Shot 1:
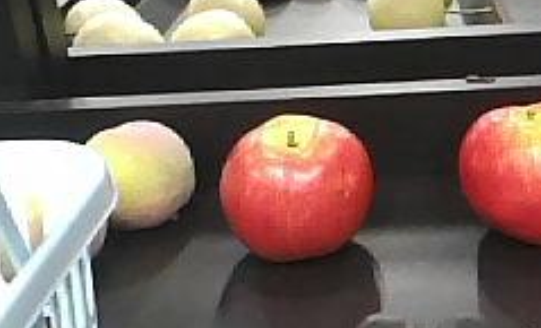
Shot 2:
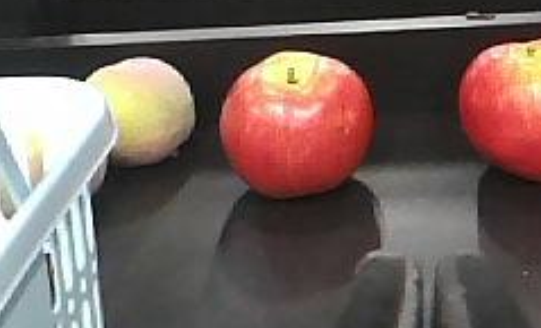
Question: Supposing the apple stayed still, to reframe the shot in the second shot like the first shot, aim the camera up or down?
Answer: Up.

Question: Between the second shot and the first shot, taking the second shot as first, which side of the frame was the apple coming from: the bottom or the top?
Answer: The top.

